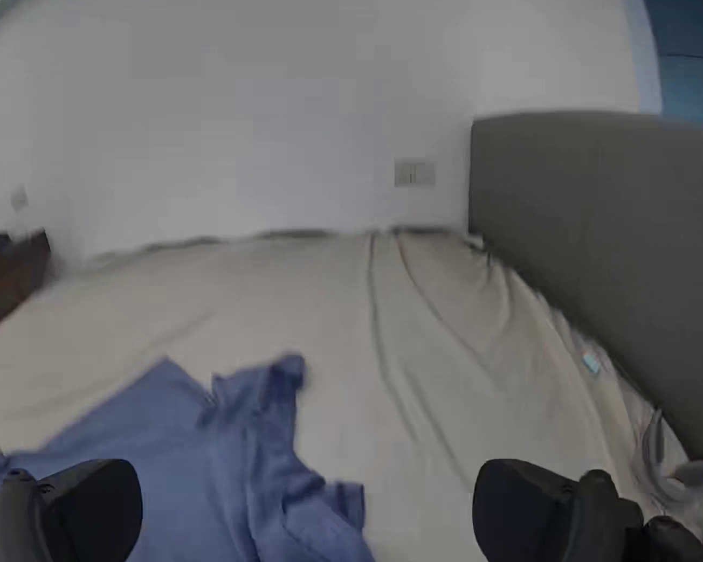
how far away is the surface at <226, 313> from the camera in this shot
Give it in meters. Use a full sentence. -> In camera coordinates, the surface at <226, 313> has a depth of 0.701m.
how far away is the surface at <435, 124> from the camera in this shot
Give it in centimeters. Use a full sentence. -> Along the camera's viewing axis, the surface at <435, 124> is 118.9cm out.
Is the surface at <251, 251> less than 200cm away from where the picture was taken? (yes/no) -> Yes
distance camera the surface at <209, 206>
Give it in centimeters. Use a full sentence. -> The depth of the surface at <209, 206> is 125.7cm.
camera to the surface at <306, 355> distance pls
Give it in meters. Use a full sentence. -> Seen from the camera, the surface at <306, 355> lies at a depth of 0.561m.
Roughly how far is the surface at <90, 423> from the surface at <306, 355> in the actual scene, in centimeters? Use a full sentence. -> The surface at <90, 423> and the surface at <306, 355> sit about 42.7cm from each other.
